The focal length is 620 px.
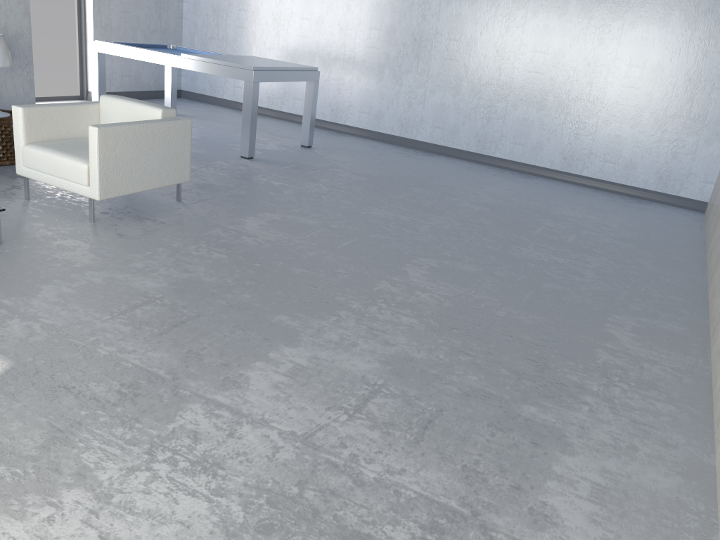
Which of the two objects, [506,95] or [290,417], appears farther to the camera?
[506,95]

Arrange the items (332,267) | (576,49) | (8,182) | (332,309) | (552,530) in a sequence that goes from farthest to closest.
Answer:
(576,49) → (8,182) → (332,267) → (332,309) → (552,530)

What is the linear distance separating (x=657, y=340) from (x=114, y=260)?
2.91 m

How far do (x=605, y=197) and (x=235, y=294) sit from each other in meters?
4.72

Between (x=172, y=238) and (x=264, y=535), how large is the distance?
2403 millimetres

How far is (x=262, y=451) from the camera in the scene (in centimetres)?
205

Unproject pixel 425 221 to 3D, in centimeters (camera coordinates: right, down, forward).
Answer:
(51, -37, 480)

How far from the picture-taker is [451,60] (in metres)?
7.22

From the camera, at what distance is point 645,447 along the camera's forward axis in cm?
236

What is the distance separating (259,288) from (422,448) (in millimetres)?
1405

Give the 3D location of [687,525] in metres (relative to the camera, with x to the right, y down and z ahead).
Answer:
(1.04, 0.81, 1.98)

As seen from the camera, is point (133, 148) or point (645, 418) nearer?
point (645, 418)

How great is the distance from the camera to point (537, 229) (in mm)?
5010

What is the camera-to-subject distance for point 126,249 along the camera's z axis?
3.49 m

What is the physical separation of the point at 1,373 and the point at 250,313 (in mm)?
1063

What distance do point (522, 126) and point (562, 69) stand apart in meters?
0.73

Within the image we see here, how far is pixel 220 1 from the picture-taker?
8435 millimetres

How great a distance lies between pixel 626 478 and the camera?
85.3 inches

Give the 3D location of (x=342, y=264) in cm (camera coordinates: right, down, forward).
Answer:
(-11, -4, 373)

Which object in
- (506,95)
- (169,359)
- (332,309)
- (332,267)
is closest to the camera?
(169,359)

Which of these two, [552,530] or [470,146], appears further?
[470,146]

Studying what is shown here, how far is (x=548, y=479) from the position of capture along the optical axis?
210 cm

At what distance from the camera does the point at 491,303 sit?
346 centimetres
